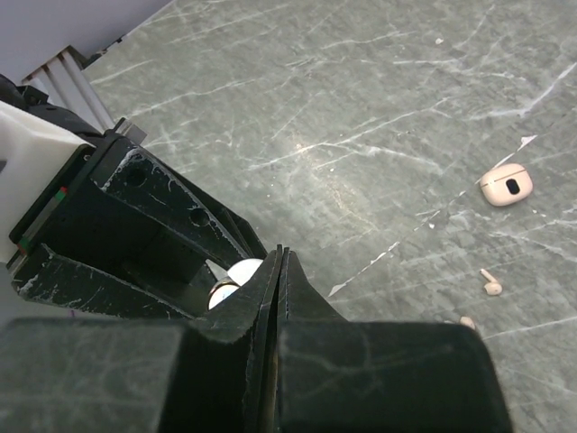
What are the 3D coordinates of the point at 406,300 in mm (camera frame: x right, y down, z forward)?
(132, 102, 420)

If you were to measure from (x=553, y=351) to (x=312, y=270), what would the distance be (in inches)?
11.10

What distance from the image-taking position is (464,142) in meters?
0.45

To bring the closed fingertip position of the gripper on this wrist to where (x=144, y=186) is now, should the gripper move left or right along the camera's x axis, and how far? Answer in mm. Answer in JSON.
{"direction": "left", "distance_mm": 57}

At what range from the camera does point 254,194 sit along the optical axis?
47.3 centimetres

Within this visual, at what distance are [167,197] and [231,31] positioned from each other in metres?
0.47

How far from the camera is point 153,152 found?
0.51 metres

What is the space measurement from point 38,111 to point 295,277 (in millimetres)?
206

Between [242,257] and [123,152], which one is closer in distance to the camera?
[123,152]

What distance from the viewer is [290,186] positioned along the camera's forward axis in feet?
1.54

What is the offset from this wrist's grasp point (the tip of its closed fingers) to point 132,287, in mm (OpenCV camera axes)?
(-66, 14, 6)

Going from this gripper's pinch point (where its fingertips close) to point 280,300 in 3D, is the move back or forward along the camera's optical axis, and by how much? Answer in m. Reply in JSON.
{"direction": "back", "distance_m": 0.056}

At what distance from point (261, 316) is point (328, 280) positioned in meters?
0.36

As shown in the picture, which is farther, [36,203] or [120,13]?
[120,13]

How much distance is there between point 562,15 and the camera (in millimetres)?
465

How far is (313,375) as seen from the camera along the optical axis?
0.101 ft

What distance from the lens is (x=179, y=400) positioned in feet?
0.11

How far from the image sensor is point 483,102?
0.46 m

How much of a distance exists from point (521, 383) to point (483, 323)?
7.2 cm

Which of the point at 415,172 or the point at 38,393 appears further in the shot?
the point at 415,172

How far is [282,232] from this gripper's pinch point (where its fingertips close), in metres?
0.31

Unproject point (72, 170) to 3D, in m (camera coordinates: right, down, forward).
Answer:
(-0.092, -0.018, 0.145)

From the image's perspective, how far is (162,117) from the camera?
51.7 centimetres

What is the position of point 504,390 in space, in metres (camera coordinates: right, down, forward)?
(0.231, 0.194, 0.387)

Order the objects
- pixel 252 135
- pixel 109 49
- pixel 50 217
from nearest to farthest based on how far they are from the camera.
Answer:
pixel 50 217
pixel 252 135
pixel 109 49

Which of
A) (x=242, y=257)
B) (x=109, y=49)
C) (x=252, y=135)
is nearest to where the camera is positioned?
(x=242, y=257)

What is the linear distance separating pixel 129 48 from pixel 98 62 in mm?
54
